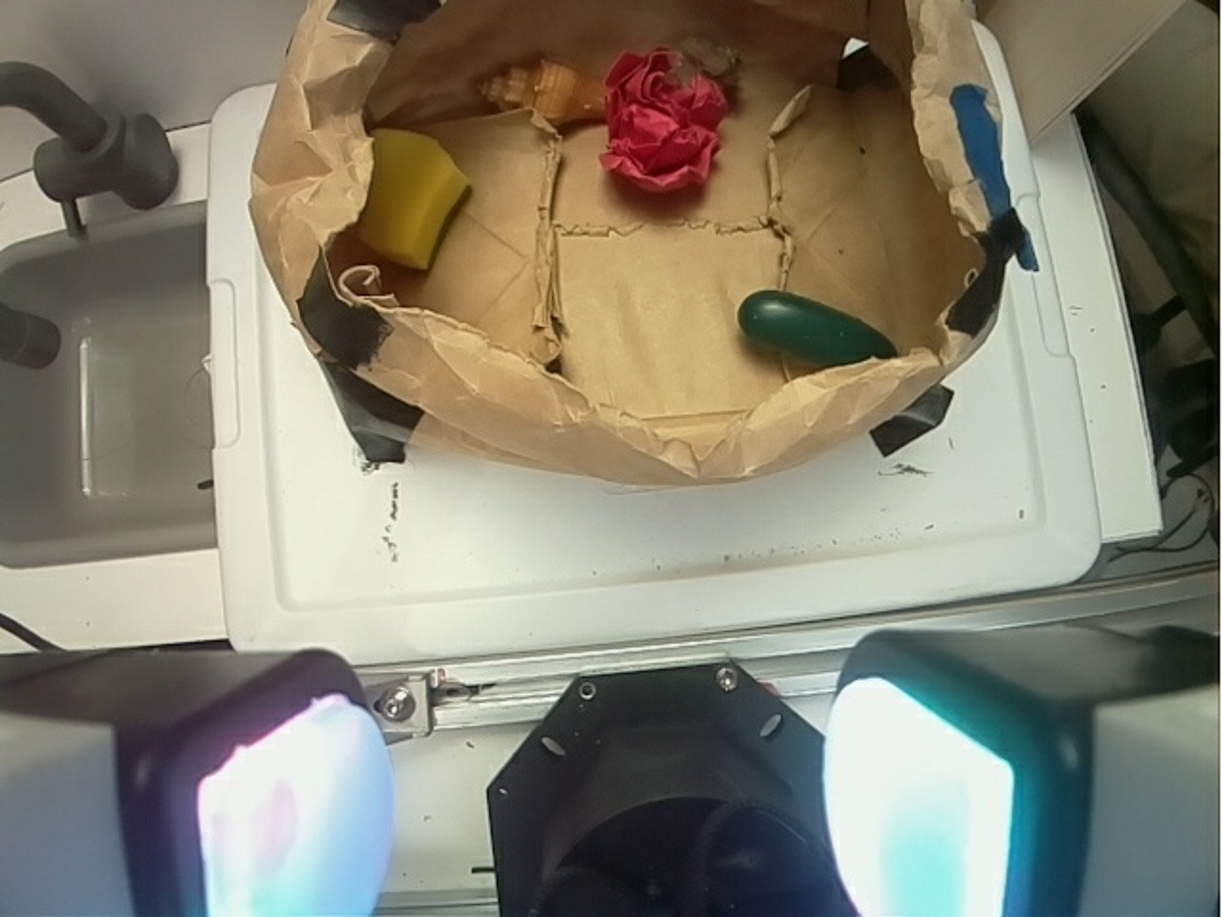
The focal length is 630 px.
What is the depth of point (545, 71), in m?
0.277
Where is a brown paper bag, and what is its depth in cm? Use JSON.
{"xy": [566, 339], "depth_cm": 28.7}
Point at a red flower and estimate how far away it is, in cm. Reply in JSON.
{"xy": [663, 119], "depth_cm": 25.1}
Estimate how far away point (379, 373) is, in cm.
18.2
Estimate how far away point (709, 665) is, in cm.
26.7
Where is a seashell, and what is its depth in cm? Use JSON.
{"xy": [548, 86], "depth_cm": 27.8}
